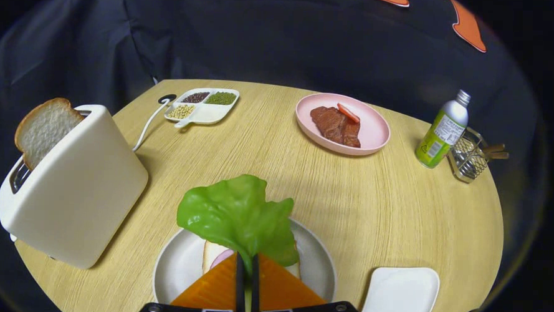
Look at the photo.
From the viewpoint of this photo, the pale wooden round table seen at (x=281, y=190) is 29.5 cm away.
The straight-line distance between the pale wooden round table seen at (x=281, y=190) and point (x=181, y=123) is 24.4 cm.
The cream-white toaster seen at (x=75, y=190) sits 13.5 cm from the camera.
